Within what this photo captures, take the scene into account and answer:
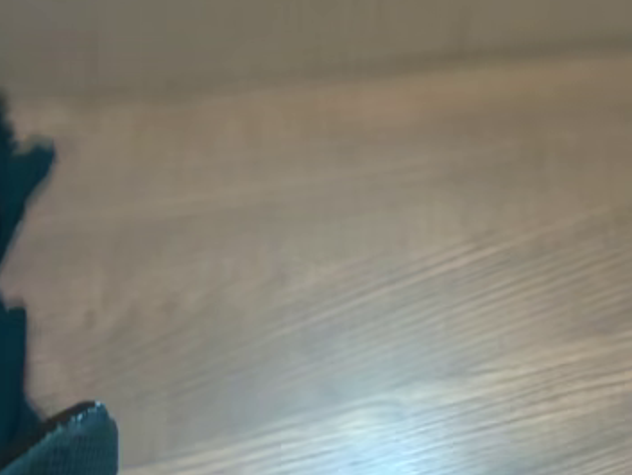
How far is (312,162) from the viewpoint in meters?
0.561

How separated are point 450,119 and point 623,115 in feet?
0.713

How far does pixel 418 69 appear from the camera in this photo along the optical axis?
26.25 inches

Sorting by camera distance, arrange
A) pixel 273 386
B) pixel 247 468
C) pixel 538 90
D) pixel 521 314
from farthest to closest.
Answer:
pixel 538 90, pixel 521 314, pixel 273 386, pixel 247 468

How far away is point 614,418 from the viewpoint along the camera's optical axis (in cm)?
40.6

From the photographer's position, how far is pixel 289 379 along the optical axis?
0.423 meters

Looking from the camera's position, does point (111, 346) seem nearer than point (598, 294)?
Yes

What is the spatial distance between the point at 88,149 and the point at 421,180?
0.305 meters

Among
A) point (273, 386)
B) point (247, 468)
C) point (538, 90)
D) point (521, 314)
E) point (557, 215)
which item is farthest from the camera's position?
point (538, 90)

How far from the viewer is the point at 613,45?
28.68 inches

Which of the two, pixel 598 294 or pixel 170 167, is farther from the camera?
pixel 170 167

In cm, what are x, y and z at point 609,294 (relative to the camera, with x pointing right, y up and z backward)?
(25.5, -5.0, -47.6)

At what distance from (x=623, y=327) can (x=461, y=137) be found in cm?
25.1

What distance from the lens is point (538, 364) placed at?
0.433 metres

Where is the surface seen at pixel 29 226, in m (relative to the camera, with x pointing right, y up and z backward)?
(-0.225, 0.009, -0.498)

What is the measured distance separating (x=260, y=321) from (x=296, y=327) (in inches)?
1.07

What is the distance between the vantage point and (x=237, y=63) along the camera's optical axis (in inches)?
23.84

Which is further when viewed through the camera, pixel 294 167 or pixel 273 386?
pixel 294 167

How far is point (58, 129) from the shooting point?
0.570 m

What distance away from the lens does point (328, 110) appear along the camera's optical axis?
0.611 m

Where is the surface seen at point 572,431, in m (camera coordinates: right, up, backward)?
(0.185, -0.140, -0.400)

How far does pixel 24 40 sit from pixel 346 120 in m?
0.292

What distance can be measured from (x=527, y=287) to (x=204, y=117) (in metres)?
0.349
